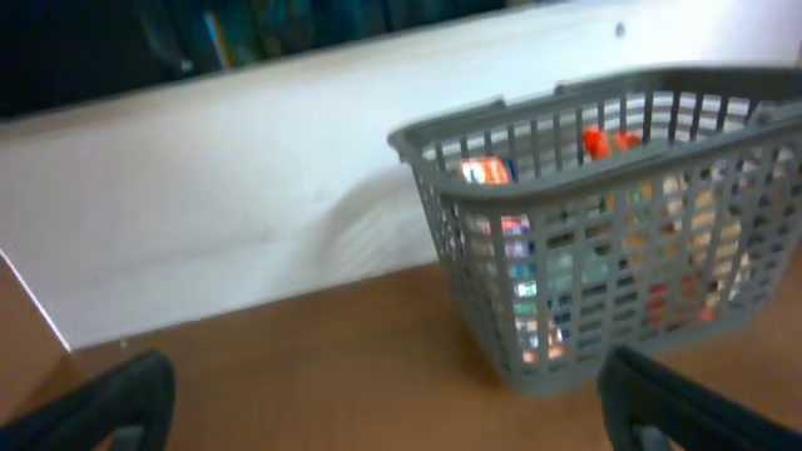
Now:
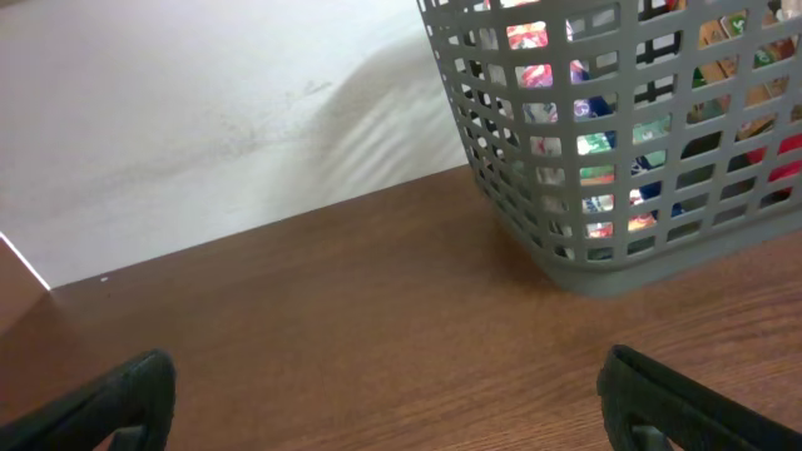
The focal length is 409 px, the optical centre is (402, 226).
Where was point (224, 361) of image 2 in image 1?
[247, 432]
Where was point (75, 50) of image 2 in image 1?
[131, 161]
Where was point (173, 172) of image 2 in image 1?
[196, 256]
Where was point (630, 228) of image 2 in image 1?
[550, 356]
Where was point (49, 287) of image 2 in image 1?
[69, 348]
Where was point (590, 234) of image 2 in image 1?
[525, 359]
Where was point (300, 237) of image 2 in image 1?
[301, 317]
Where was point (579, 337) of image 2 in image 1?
[515, 428]
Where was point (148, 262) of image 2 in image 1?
[163, 328]
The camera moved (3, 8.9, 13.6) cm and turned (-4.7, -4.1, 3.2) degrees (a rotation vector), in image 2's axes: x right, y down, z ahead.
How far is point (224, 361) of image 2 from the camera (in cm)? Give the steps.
Match in image 1: (247, 432)
Lens distortion: small
Corrected for the turn = (247, 432) rotated by (4.7, 4.1, -3.2) degrees = (295, 394)
Parallax in x = 295 - 224 = 71 px
Pixels from centre = 295 - 402 = -107 px
Depth = (focal length · move right - pixels from centre · move ahead) / parallax = (409 · 3 - (-107) · 13.6) / 71 = (1227 - (-1455.2)) / 71 = 2682.2 / 71 = 37.8 cm
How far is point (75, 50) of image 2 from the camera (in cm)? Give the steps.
Match in image 1: (131, 161)
Lens distortion: small
Corrected for the turn = (131, 161) rotated by (4.7, 4.1, -3.2) degrees = (164, 144)
Parallax in y = 144 - 50 = 94 px
Pixels from centre = 144 - 226 = -82 px
Depth = (focal length · move down - pixels from centre · move ahead) / parallax = (409 · 8.9 - (-82) · 13.6) / 94 = (3640.1 - (-1115.2)) / 94 = 4755.3 / 94 = 50.6 cm
